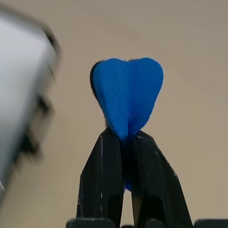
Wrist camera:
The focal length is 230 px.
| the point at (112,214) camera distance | 78 millimeters |
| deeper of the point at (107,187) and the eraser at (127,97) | the eraser at (127,97) |
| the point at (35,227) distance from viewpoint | 217 millimeters |
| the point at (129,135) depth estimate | 112 millimeters |
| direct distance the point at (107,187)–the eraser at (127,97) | 46 millimeters |
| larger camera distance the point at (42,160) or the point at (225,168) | the point at (225,168) |
